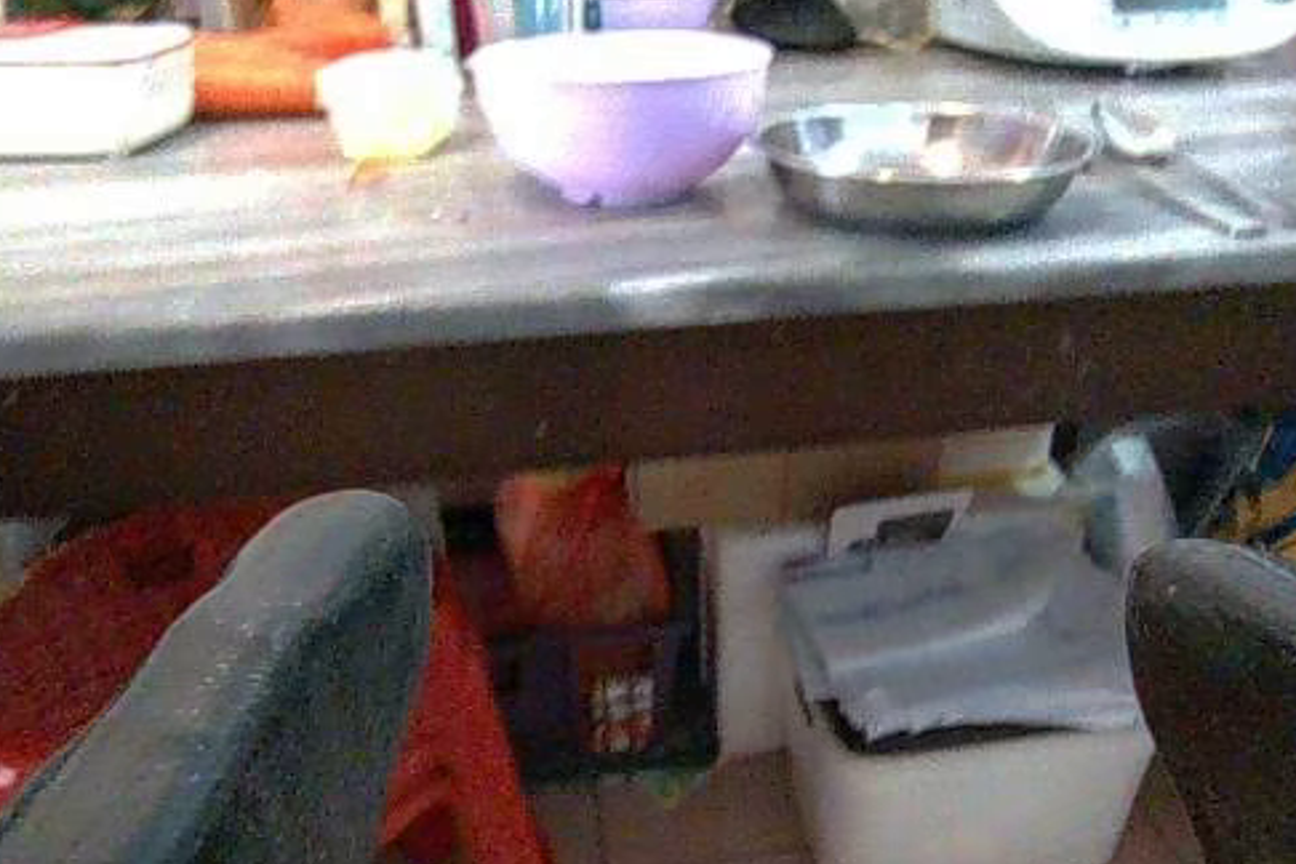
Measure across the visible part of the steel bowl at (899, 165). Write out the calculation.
Actual span: about 13.0 cm
Edge pixels: (768, 159), (1077, 174)
Span in pixels = sqrt((1077 - 768)^2 + (174 - 159)^2) = 309 px
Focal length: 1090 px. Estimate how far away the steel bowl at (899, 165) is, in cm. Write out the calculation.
Depth = focal length * actual span / span in pixels = 1090 * 13.0 / 309 = 45.9 cm
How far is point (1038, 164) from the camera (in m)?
0.525
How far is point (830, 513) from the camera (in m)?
1.027
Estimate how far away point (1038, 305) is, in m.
0.454
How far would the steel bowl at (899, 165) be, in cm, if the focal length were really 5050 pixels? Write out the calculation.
Depth = focal length * actual span / span in pixels = 5050 * 13.0 / 309 = 212.5 cm
